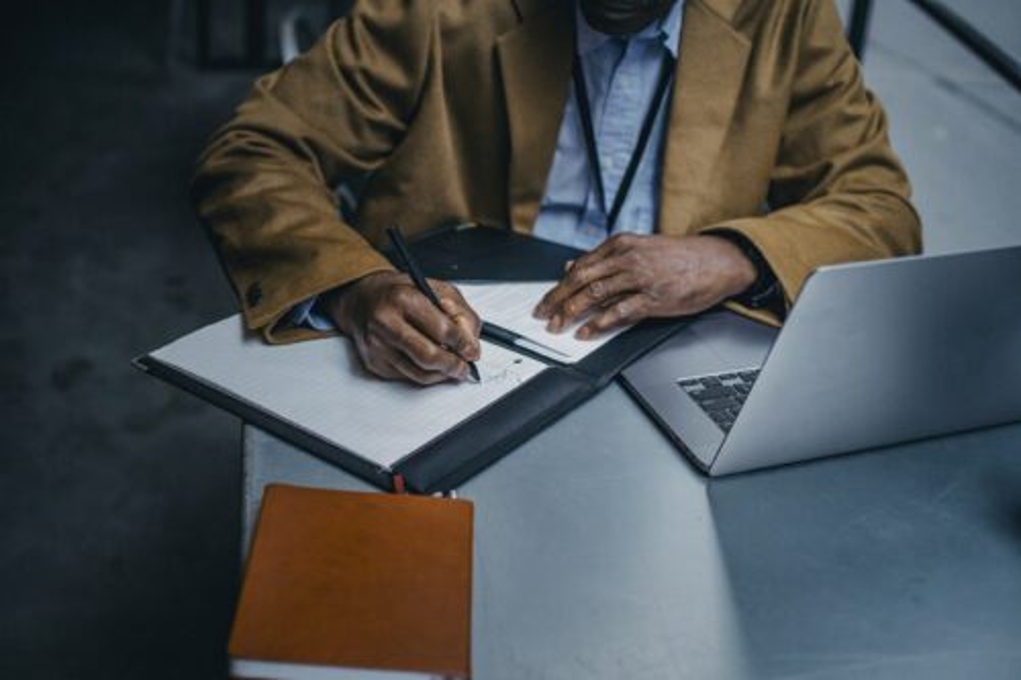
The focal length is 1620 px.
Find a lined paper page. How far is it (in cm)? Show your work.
Position in the image: (342, 386)
Endpoints: (154, 354), (529, 378)
Apparent size = √((529 − 154)² + (378 − 354)²) = 376 px
Physical size ≈ 29.3 cm
Distance from the camera = focal length × physical size ÷ apparent size = 1620 × 29.3 ÷ 376 = 126.2 cm
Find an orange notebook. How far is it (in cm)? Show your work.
Position in the image: (356, 587)
Endpoints: (237, 605), (470, 572)
Apparent size = √((470 − 237)² + (605 − 572)²) = 235 px
Physical size ≈ 15.1 cm
Distance from the camera = focal length × physical size ÷ apparent size = 1620 × 15.1 ÷ 235 = 104.1 cm
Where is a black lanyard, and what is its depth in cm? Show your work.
Position in the image: (638, 146)
Endpoints: (607, 231), (664, 54)
Apparent size = √((664 − 607)² + (231 − 54)²) = 186 px
Physical size ≈ 18.3 cm
Distance from the camera = focal length × physical size ÷ apparent size = 1620 × 18.3 ÷ 186 = 159.4 cm
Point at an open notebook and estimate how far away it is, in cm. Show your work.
Position in the image: (399, 409)
Endpoints: (137, 364), (664, 335)
Apparent size = √((664 − 137)² + (364 − 335)²) = 528 px
Physical size ≈ 40.8 cm
Distance from the camera = focal length × physical size ÷ apparent size = 1620 × 40.8 ÷ 528 = 125.2 cm
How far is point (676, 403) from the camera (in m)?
1.28
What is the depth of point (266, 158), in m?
1.49
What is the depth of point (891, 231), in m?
1.53
